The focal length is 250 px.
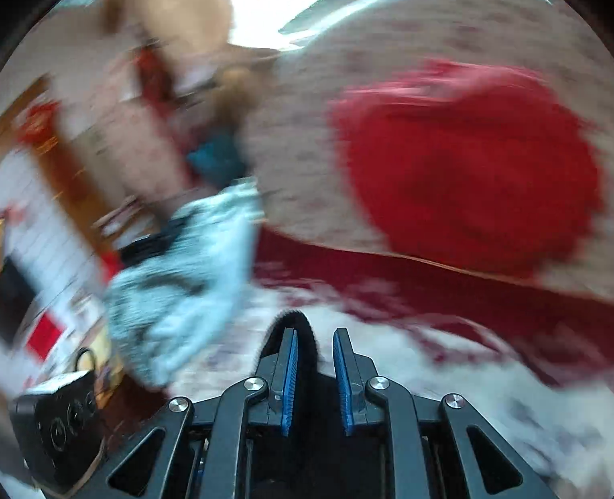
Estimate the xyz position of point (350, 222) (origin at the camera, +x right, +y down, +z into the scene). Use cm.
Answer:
(9.4, -6.0, 53.5)

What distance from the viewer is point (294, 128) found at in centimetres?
62.7

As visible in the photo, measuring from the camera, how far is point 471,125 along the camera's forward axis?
20.2cm

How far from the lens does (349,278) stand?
369 millimetres

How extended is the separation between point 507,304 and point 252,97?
118.3 cm

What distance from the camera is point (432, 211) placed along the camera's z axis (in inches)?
11.47

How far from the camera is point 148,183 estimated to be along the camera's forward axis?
120.3 centimetres

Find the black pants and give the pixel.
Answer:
(303, 330)

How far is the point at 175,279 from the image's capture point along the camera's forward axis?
0.440 m

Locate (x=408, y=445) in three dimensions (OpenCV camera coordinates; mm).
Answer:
(27, 51, 46)

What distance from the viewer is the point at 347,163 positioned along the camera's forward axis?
0.373 metres

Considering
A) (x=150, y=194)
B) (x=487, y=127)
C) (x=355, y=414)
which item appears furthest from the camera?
(x=150, y=194)

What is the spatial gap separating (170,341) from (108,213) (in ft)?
4.349

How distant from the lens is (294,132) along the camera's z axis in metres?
0.628

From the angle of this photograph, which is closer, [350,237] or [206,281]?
[206,281]

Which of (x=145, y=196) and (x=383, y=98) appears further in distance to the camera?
(x=145, y=196)

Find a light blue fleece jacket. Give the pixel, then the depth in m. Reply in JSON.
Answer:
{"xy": [187, 285], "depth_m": 0.450}

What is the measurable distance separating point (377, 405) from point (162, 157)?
142.7cm

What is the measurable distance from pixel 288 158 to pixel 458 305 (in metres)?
0.562
